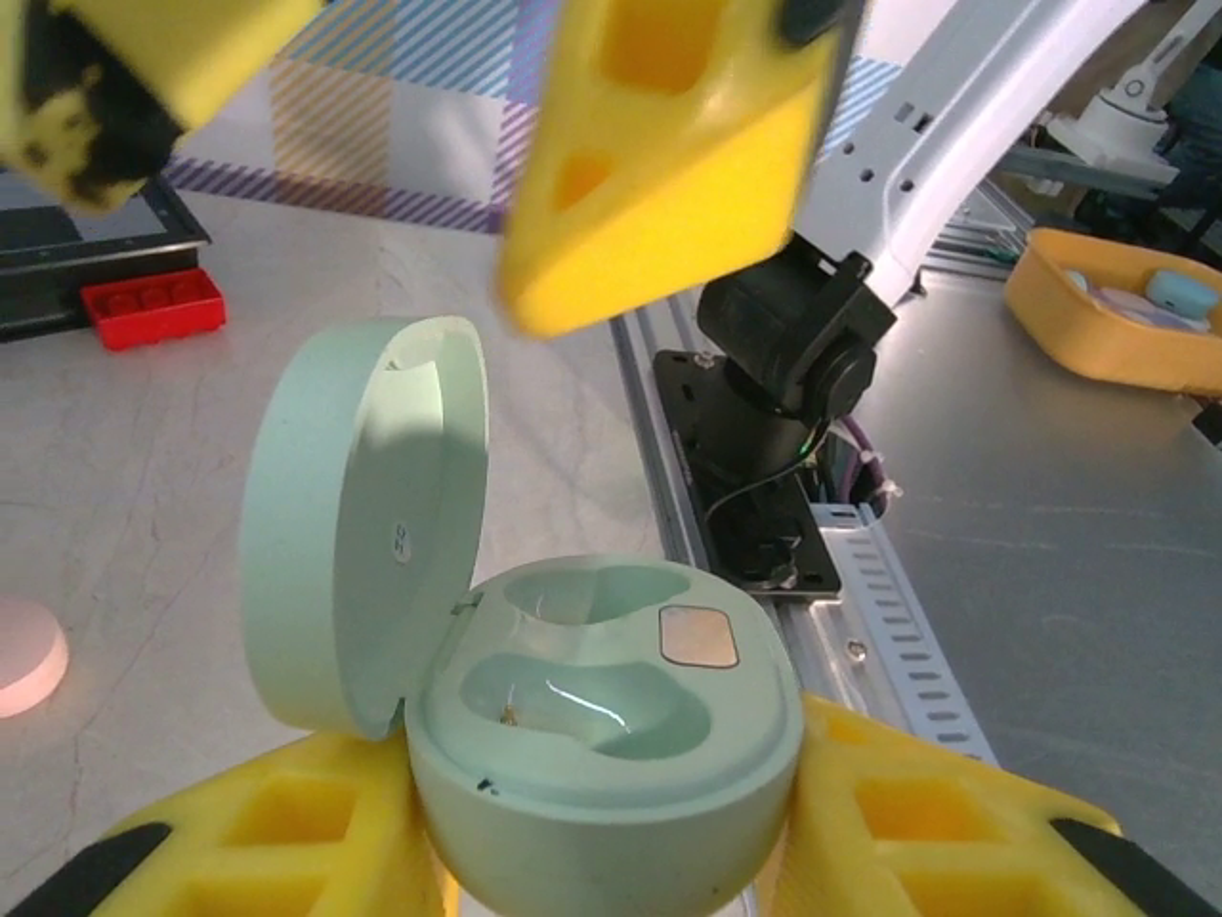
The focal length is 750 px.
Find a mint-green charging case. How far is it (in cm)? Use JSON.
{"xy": [596, 707], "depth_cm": 7.5}
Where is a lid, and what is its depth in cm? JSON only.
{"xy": [316, 616], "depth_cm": 5.6}
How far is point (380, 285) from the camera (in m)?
0.51
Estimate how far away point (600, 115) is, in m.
0.07
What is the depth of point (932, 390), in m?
0.58
